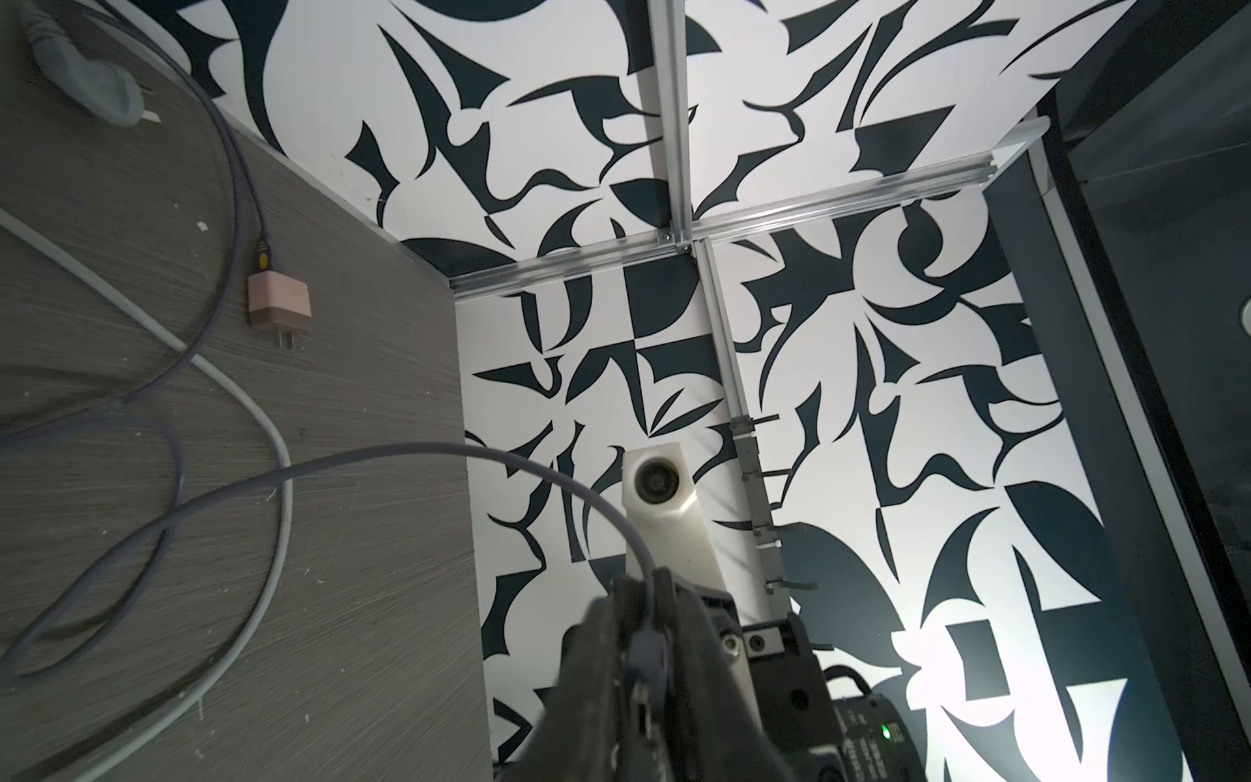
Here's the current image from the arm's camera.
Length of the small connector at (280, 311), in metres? Somewhere around 0.063 m.
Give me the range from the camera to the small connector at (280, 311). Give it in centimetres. I'd say 38.5 cm.
